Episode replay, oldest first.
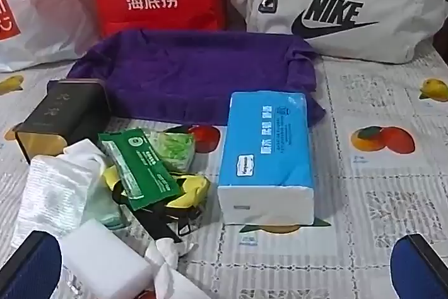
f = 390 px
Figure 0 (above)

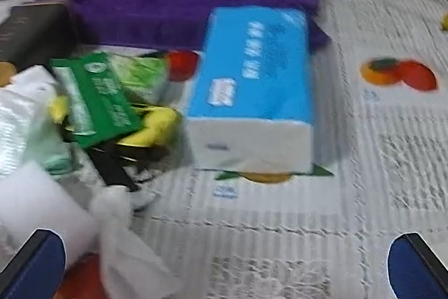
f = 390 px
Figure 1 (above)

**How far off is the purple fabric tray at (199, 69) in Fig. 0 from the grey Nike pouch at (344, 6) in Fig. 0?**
Between the grey Nike pouch at (344, 6) in Fig. 0 and the purple fabric tray at (199, 69) in Fig. 0, the distance is 10.2 in.

